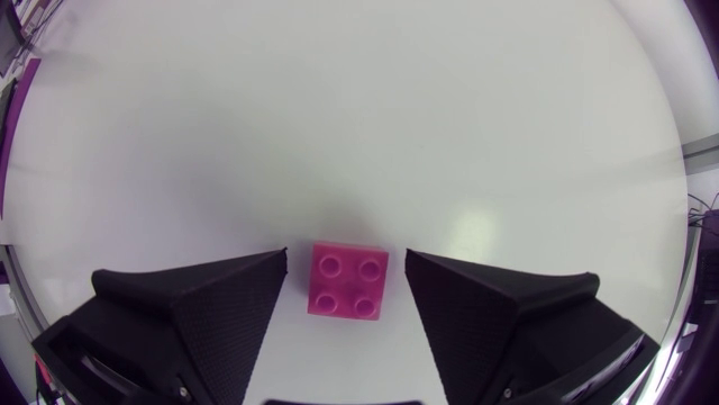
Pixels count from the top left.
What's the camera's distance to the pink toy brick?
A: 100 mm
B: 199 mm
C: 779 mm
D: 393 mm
A: 100 mm
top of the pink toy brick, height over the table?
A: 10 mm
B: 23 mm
B: 23 mm
